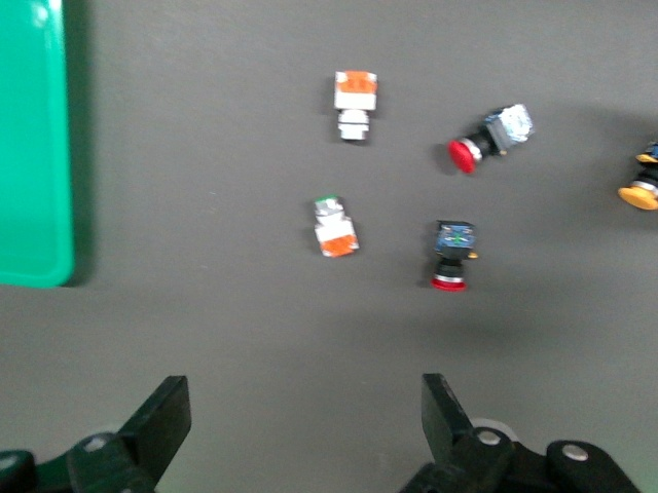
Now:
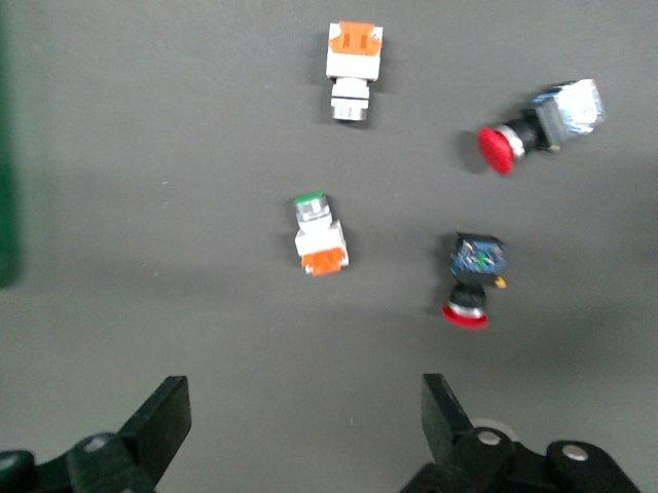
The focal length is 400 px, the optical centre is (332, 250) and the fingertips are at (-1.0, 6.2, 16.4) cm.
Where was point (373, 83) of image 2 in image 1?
[370, 112]
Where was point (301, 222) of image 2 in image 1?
[320, 216]
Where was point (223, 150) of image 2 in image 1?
[258, 166]
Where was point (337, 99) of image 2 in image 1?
[343, 124]
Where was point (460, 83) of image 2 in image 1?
[432, 110]
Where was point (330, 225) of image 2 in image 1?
[342, 218]
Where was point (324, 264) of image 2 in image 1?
[339, 248]
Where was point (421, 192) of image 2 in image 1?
[408, 190]
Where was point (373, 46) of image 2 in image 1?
[370, 87]
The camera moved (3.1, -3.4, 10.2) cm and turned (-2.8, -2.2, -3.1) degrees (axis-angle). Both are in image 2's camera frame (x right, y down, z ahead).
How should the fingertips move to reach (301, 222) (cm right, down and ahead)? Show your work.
Same point in image 1: (320, 216)
Lens distortion: small
Corrected for the turn = (320, 216) rotated by (2.8, 2.2, 3.1) degrees = (338, 196)
Disparity in x = 338 - 301 = 37 px
Pixels from centre = 338 - 332 = 6 px
Depth = (focal length * move right - pixels from centre * move ahead) / disparity = (400 * 3.1 - 6 * 10.2) / 37 = (1240 - 61.2) / 37 = 1178.8 / 37 = 31.9 cm
Right of the camera = (x - centre x) * depth / focal length = (301 - 332) * 31.9 / 400 = -2.5 cm
Down from the camera = (y - centre y) * depth / focal length = (222 - 250) * 31.9 / 400 = -2.2 cm
From the fingertips = (right, down, depth) - fingertips = (-2.5, -2.2, 31.9) - (-1.0, 6.2, 16.4) = (-1.5, -8.4, 15.5) cm
Between the fingers? no
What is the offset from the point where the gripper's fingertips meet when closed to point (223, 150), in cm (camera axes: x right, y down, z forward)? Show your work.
Same point in image 1: (258, 166)
Lens distortion: small
Corrected for the turn = (258, 166) rotated by (2.8, 2.2, 3.1) degrees = (278, 142)
Disparity in x = 278 - 223 = 55 px
Pixels from centre = 278 - 332 = -54 px
Depth = (focal length * move right - pixels from centre * move ahead) / disparity = (400 * 3.1 - (-54) * 10.2) / 55 = (1240 - (-550.8)) / 55 = 1790.8 / 55 = 32.6 cm
Right of the camera = (x - centre x) * depth / focal length = (223 - 332) * 32.6 / 400 = -8.9 cm
Down from the camera = (y - centre y) * depth / focal length = (150 - 250) * 32.6 / 400 = -8.2 cm
From the fingertips = (right, down, depth) - fingertips = (-8.9, -8.2, 32.6) - (-1.0, 6.2, 16.4) = (-7.9, -14.4, 16.2) cm
Between the fingers? no
